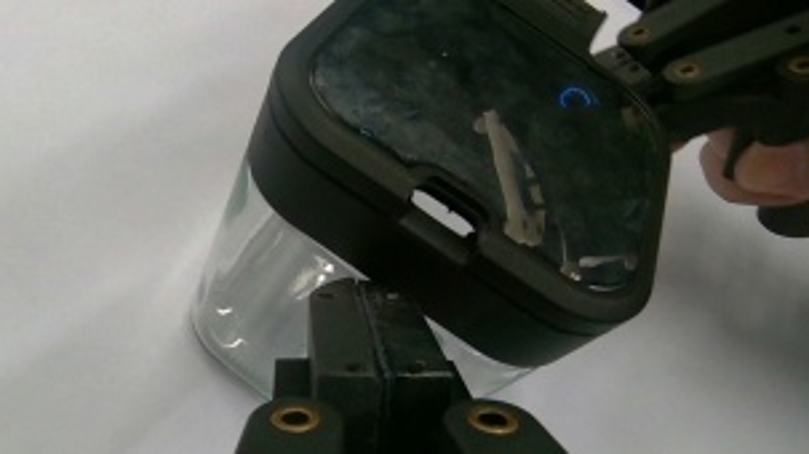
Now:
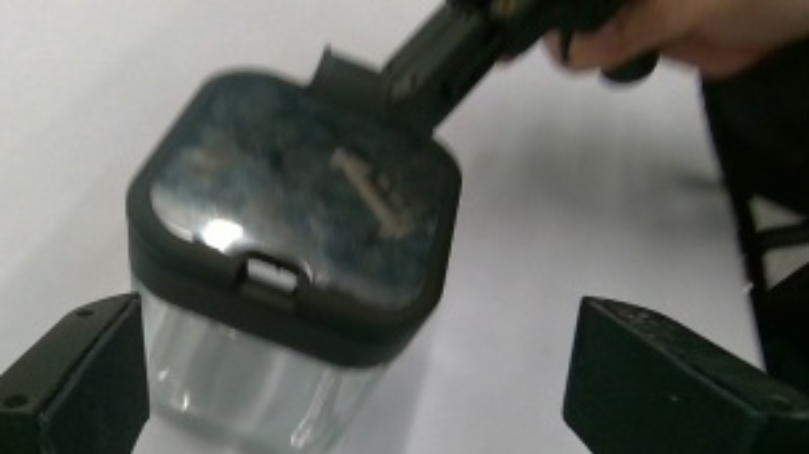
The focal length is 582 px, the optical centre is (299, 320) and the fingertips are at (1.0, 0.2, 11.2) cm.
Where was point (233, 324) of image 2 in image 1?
[357, 266]
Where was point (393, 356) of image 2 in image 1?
[549, 362]
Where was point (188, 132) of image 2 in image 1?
[362, 11]
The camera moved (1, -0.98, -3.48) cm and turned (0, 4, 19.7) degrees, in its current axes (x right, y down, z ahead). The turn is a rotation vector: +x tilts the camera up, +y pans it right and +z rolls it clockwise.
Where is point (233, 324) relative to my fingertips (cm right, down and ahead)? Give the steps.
Same point in image 1: (357, 266)
Lens distortion: small
Corrected for the turn = (357, 266) rotated by (0, -4, -19.7) degrees = (295, 257)
Shift in y = 257 - 324 = -67 px
Pixels from centre = 257 - 320 = -63 px
Depth = (focal length · move down - pixels from centre · move ahead) / shift = (582 · (-0.98) - (-63) · (-3.48)) / (-67) = (-570.36 - 219.24) / (-67) = -789.6 / (-67) = 11.8 cm
Right of the camera = (x - centre x) · depth / focal length = (233 - 299) · 11.8 / 582 = -1.3 cm
Down from the camera = (y - centre y) · depth / focal length = (324 - 320) · 11.8 / 582 = 0.1 cm
Offset = (right, down, depth) - fingertips = (-1.3, 0.1, 11.8) - (1.0, 0.2, 11.2) = (-2.3, -0.1, 0.6) cm
Would closing now pinch that exact spot? maybe
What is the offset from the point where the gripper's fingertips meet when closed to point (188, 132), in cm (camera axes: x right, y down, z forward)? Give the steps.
Same point in image 1: (362, 11)
Lens distortion: small
Corrected for the turn = (362, 11) rotated by (0, -4, -19.7) degrees = (214, 14)
Shift in y = 14 - 132 = -118 px
Pixels from centre = 14 - 320 = -306 px
Depth = (focal length · move down - pixels from centre · move ahead) / shift = (582 · (-0.98) - (-306) · (-3.48)) / (-118) = (-570.36 - 1064.88) / (-118) = -1635.24 / (-118) = 13.9 cm
Right of the camera = (x - centre x) · depth / focal length = (188 - 299) · 13.9 / 582 = -2.7 cm
Down from the camera = (y - centre y) · depth / focal length = (132 - 320) · 13.9 / 582 = -4.5 cm
Offset = (right, down, depth) - fingertips = (-2.7, -4.5, 13.9) - (1.0, 0.2, 11.2) = (-3.7, -4.7, 2.7) cm
Would closing now pinch that exact spot? no
